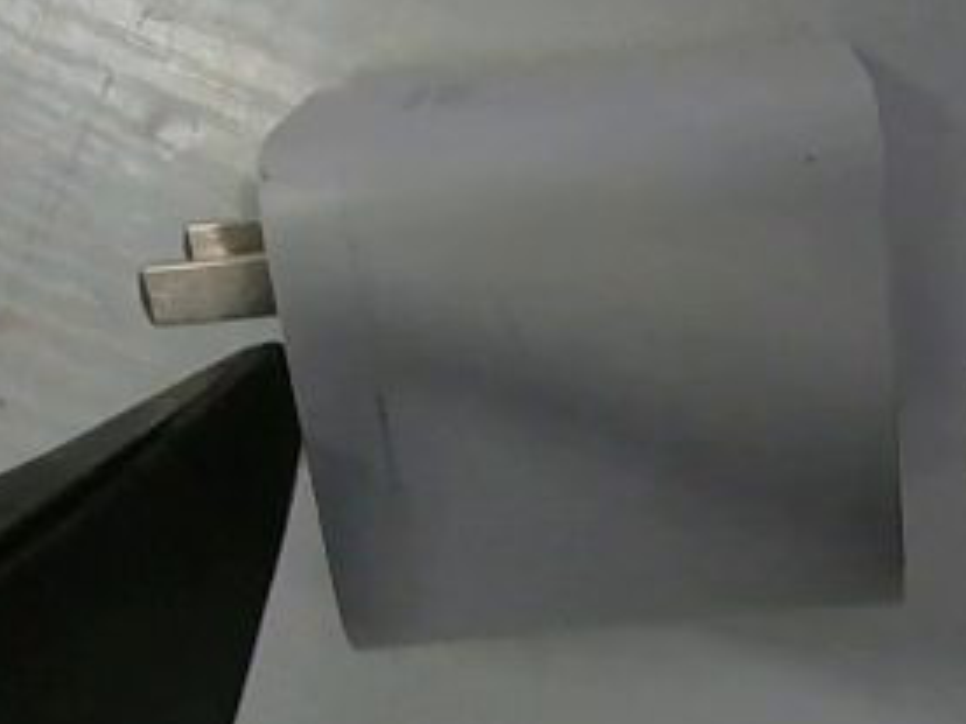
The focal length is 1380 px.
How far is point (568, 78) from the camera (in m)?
0.137
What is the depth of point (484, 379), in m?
0.125
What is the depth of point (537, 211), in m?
0.121
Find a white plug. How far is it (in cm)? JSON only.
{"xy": [589, 362], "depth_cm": 12.5}
